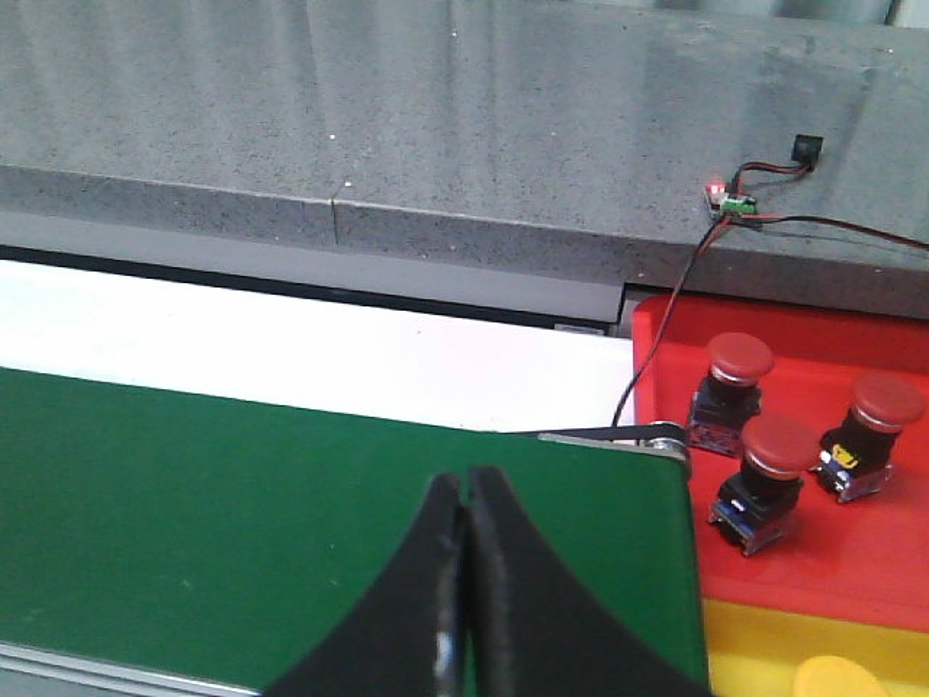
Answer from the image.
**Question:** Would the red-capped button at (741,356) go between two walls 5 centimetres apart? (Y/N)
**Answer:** Y

